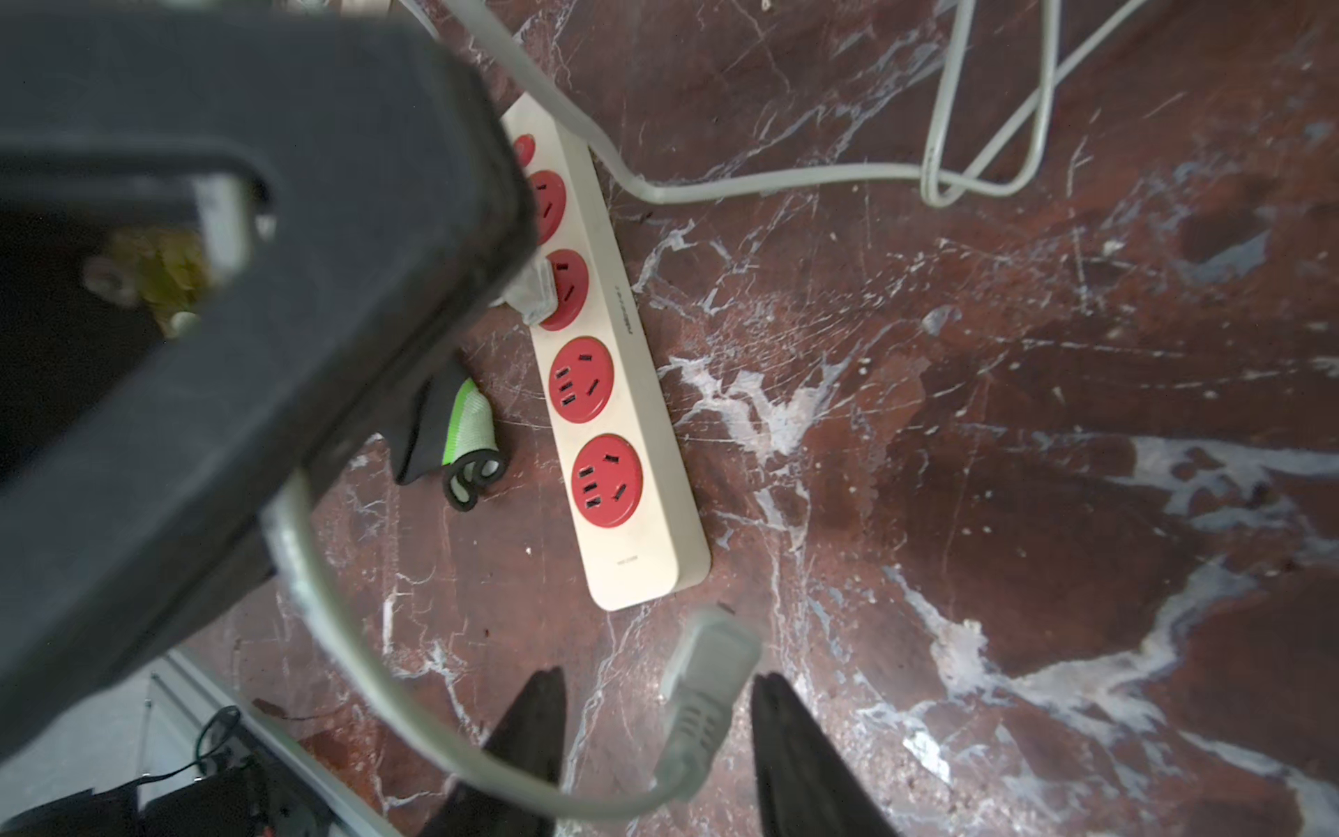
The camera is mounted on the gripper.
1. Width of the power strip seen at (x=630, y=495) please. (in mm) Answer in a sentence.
The power strip seen at (x=630, y=495) has a width of 52 mm.
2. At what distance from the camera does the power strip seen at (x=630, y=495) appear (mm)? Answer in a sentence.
In camera coordinates, the power strip seen at (x=630, y=495) has a depth of 192 mm.
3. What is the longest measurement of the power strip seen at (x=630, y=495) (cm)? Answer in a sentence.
Physically, the power strip seen at (x=630, y=495) is about 24.6 cm in length.
